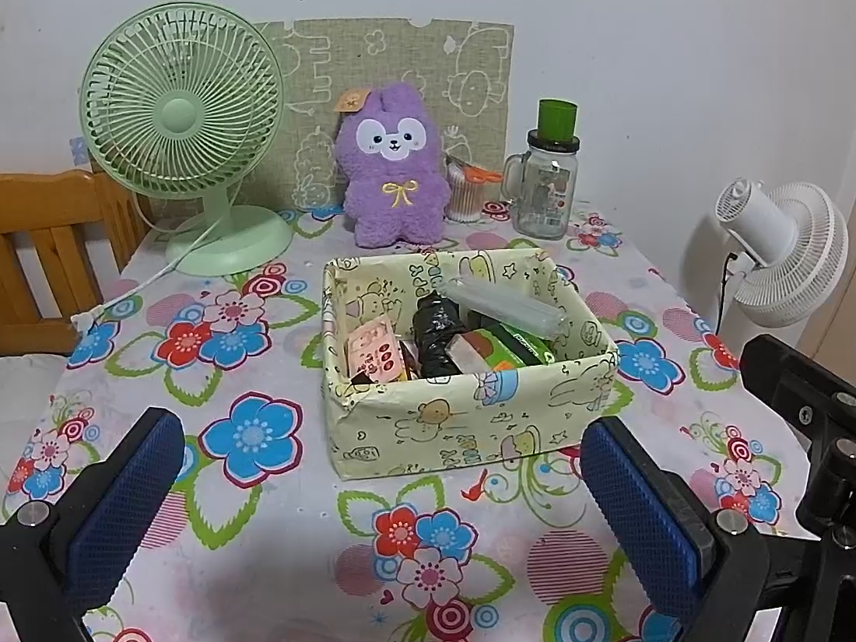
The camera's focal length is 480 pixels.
Prompt: If the image centre were the origin and the x-axis pointed left, would the green lid's x value be positive or negative?
Response: negative

Prompt: After rotating the photo 90 degrees counterclockwise, is the green lid higher or lower than the purple plush toy?
Response: higher

Prompt: Is it false that the purple plush toy is closer to the camera than the green desk fan?
Response: yes

Prompt: If a robot used the purple plush toy's position as its estimate of where the green desk fan is, which way would that estimate be off in the image, left or right?
Response: right

Prompt: Pushing the green desk fan from its left side in the image, would it travel toward the middle or the edge of the photo?
Response: the middle

Prompt: When painting this scene from back to front, would the purple plush toy be painted after the green desk fan?
Response: no

